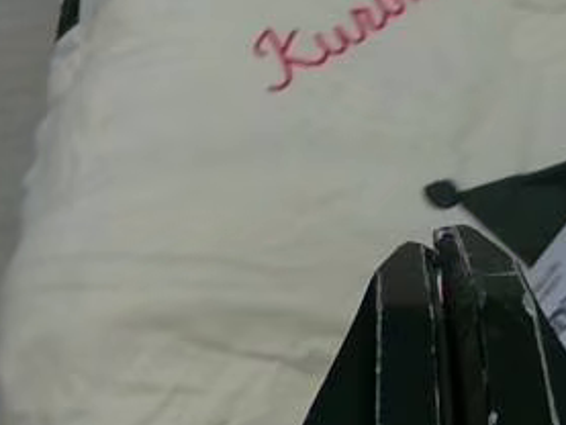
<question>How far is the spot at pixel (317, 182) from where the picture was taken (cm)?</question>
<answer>42.9cm.</answer>
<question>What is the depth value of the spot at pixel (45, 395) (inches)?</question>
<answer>16.9in.</answer>
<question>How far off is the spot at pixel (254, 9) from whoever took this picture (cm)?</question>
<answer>49.8cm.</answer>
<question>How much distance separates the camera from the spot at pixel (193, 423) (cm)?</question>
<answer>39.2cm.</answer>
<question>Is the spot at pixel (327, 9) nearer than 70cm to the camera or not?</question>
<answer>Yes.</answer>
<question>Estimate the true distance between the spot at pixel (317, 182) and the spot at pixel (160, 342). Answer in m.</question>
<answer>0.109m.</answer>
